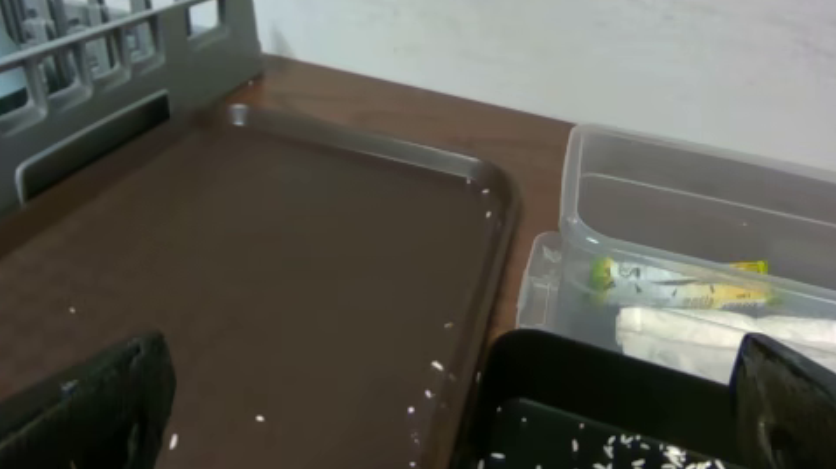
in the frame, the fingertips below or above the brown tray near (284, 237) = below
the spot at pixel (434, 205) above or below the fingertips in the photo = above
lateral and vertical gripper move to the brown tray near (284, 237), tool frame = 11 centimetres left, 13 centimetres down
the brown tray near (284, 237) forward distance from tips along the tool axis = 26 centimetres
